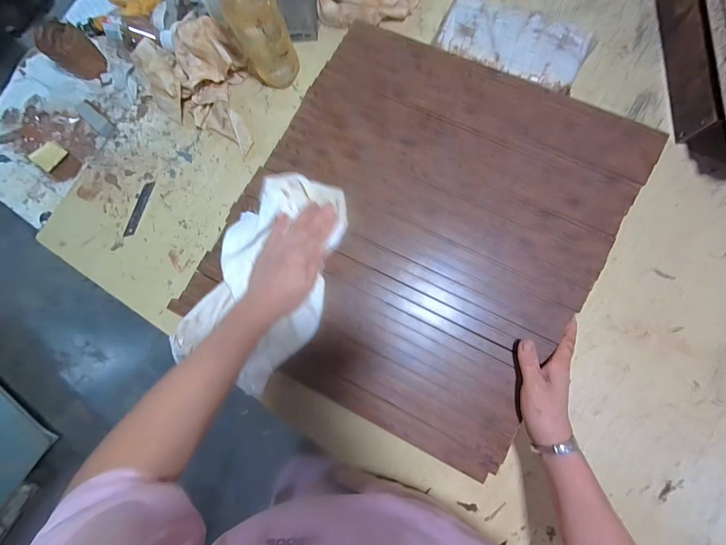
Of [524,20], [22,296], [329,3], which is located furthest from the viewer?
[22,296]

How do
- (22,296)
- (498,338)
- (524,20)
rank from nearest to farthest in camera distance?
1. (498,338)
2. (524,20)
3. (22,296)

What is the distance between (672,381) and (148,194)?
2.778ft

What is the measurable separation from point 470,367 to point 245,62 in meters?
0.592

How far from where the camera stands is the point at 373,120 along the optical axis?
1.448 ft

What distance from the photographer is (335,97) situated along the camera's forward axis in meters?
0.452

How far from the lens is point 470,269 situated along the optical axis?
1.325 ft

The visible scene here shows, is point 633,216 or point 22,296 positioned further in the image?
point 22,296

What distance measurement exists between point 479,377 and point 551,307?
0.418 ft

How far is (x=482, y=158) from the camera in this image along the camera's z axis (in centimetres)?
42.3

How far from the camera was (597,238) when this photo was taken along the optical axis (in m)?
0.394

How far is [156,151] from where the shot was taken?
1.744 feet

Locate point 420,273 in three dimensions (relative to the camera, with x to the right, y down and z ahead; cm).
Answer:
(7.6, 0.1, 40.8)

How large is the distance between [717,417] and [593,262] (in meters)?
0.278

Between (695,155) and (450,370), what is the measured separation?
1.615 feet

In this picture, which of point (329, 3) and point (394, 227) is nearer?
point (394, 227)

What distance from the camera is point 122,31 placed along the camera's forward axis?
50.8 centimetres

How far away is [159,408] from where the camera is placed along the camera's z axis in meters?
0.308

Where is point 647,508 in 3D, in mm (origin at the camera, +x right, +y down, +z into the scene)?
(375, 310, 405)

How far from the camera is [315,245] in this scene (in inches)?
15.74

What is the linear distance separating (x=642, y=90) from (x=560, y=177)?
251 millimetres

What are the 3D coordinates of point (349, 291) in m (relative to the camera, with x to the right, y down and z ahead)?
(-0.018, 0.026, 0.409)

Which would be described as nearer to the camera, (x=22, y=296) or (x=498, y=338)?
(x=498, y=338)
